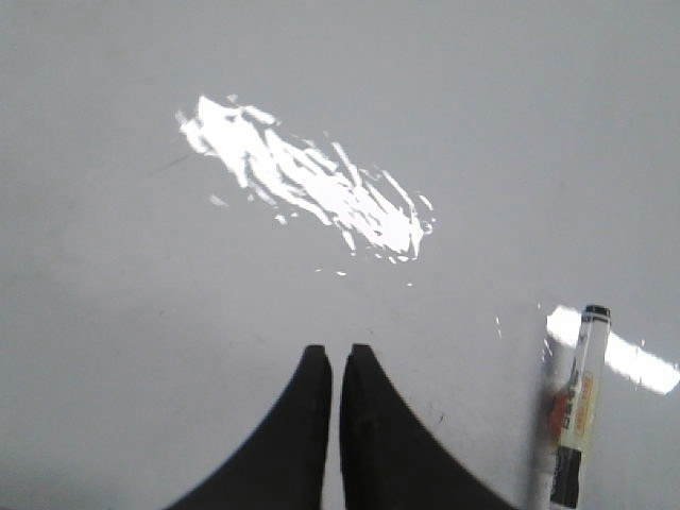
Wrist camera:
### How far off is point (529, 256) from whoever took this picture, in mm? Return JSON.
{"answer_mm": 307}

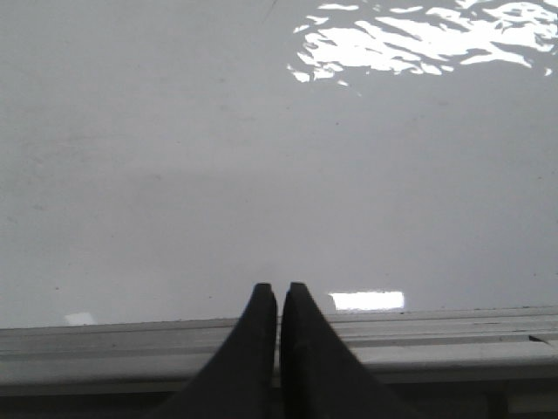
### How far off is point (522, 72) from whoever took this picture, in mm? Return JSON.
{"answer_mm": 173}

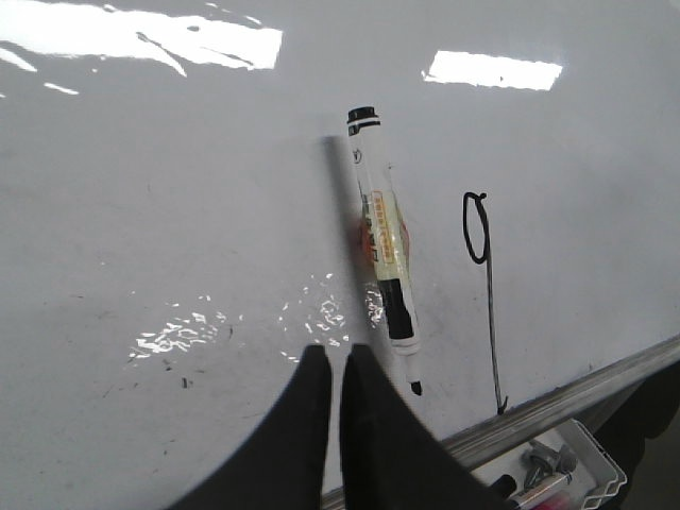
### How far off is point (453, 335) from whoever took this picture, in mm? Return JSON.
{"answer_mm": 292}

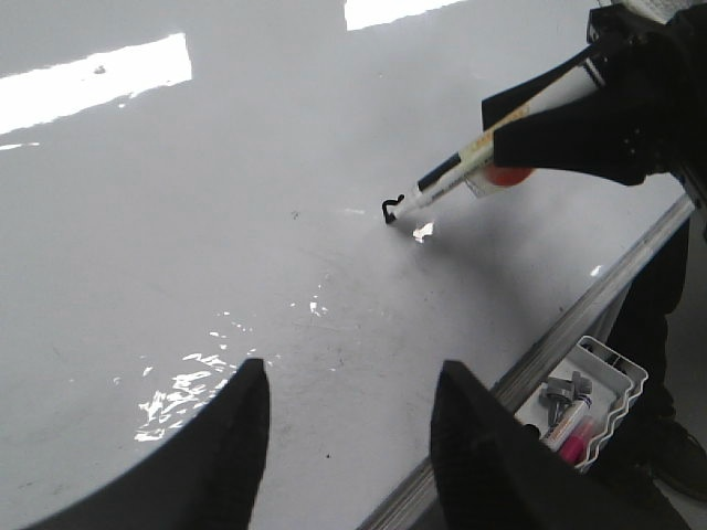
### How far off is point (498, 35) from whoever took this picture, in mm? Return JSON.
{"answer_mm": 413}

